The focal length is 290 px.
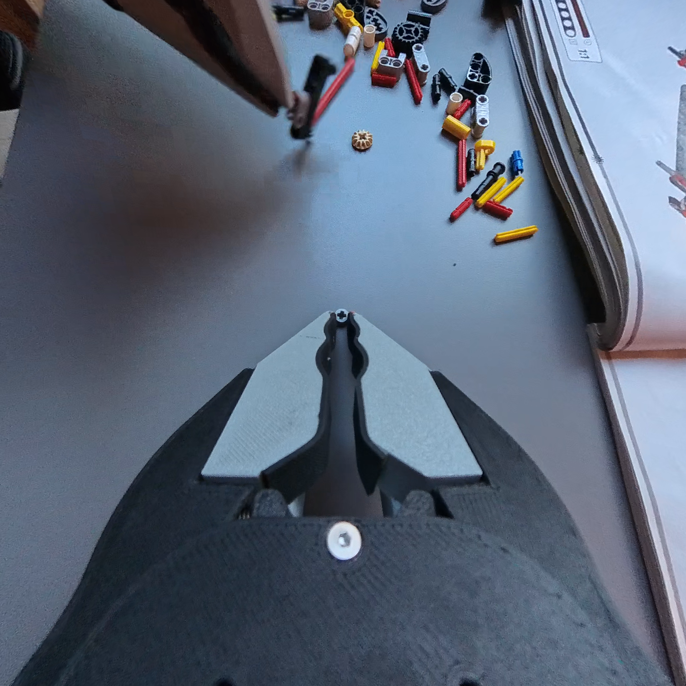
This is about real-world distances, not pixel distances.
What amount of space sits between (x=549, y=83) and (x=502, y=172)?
68 mm

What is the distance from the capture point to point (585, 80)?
168 mm

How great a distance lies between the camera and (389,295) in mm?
158

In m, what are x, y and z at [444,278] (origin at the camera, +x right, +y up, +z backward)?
(0.056, 0.036, -0.160)

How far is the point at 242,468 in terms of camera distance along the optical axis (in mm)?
65

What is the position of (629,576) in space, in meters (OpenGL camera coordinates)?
(0.128, -0.104, -0.128)

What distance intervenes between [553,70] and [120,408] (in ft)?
1.006

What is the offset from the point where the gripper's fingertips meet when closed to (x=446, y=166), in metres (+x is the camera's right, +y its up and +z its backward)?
(0.063, 0.093, -0.022)

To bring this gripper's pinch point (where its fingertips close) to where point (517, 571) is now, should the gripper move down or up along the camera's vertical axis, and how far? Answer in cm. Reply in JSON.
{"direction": "down", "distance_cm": 5.1}

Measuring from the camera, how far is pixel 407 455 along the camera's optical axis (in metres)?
0.068

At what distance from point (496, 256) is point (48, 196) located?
26.5 centimetres

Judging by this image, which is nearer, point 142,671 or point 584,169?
point 142,671

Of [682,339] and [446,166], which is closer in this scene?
[682,339]

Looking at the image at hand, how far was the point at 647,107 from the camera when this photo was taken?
166 millimetres

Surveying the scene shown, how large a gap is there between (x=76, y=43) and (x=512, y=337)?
0.341 metres

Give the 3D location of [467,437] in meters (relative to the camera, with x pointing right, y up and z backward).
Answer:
(0.032, -0.024, -0.073)

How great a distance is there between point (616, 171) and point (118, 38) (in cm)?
32.2

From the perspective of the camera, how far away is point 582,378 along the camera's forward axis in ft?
0.482

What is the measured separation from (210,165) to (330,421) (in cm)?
16.9

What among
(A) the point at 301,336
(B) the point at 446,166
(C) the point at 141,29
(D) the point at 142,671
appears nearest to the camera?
(D) the point at 142,671

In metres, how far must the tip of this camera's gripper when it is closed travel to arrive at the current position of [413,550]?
0.116

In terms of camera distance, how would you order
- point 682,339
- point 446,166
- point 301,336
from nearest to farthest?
point 301,336, point 682,339, point 446,166

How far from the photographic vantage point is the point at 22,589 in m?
0.129

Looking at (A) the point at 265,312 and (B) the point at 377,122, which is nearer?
(A) the point at 265,312

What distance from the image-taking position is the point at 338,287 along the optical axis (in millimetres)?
159

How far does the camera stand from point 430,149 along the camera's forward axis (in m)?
0.177

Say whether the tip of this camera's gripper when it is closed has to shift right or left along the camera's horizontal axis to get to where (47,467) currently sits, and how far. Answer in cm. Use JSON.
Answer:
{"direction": "left", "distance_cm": 14.3}
